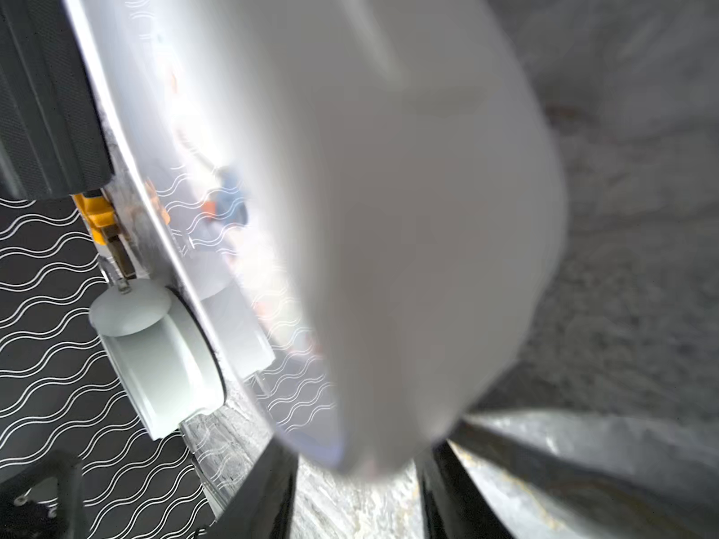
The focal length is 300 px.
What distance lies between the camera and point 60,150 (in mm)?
220

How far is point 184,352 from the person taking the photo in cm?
23.4

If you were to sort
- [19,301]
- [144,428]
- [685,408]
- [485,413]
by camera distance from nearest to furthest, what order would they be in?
[685,408] < [485,413] < [19,301] < [144,428]

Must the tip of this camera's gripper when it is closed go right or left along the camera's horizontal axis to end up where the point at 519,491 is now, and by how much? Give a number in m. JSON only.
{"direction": "right", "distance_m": 0.043}

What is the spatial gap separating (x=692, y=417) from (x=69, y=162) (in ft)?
1.125

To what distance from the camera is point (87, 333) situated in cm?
55.5

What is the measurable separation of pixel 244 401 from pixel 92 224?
248 mm

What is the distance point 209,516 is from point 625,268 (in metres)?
0.889

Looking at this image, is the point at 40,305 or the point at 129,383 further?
the point at 40,305

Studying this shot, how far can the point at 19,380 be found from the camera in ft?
1.626

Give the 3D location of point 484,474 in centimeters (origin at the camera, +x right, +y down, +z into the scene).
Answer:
(3.7, 5.7, 9.1)

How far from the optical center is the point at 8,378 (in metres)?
0.488

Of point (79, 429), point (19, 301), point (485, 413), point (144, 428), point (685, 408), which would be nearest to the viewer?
point (685, 408)

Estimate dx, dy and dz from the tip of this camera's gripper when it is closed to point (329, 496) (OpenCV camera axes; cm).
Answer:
(-1.9, 7.9, 8.8)

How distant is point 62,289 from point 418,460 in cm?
70.7

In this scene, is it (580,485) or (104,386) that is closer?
(580,485)

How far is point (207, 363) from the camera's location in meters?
0.244

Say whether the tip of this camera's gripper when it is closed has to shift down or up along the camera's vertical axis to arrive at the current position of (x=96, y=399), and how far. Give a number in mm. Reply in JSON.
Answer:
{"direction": "down", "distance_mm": 173}

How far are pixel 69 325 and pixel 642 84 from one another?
0.756 metres

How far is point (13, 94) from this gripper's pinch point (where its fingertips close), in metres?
0.284

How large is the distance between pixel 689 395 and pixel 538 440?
0.105ft

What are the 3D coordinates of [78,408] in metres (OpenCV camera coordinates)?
(-0.499, 0.232, 0.541)

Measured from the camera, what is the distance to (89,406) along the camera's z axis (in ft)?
1.805

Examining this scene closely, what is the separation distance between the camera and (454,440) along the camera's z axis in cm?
9.4

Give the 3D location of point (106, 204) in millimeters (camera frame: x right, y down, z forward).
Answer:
(-256, -61, 305)

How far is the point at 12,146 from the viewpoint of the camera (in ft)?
0.659

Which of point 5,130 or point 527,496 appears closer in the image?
point 527,496
